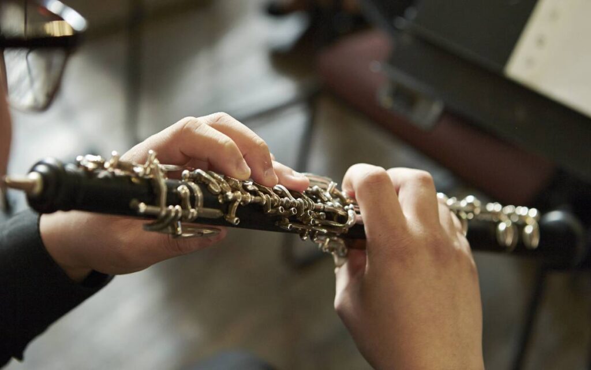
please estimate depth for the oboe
Maybe 0.837 m.
